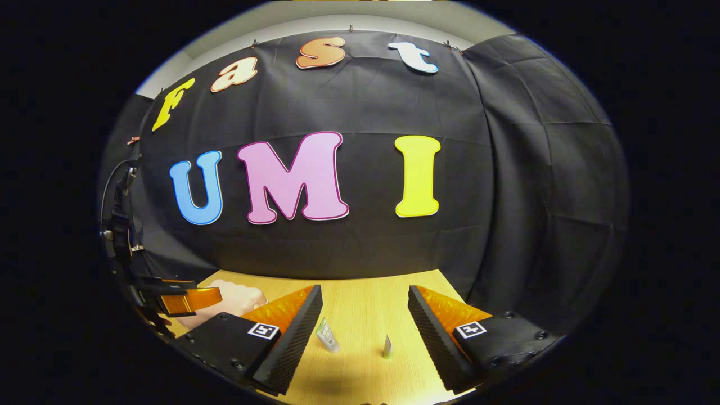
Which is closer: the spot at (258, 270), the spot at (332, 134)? The spot at (332, 134)
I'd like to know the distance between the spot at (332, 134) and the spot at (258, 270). 0.703m
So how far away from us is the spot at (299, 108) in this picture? 0.511m
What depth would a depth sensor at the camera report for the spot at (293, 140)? 0.524m
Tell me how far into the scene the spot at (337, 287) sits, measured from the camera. 0.645m
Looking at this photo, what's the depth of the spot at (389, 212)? 0.597m
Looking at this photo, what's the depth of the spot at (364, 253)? 0.638m
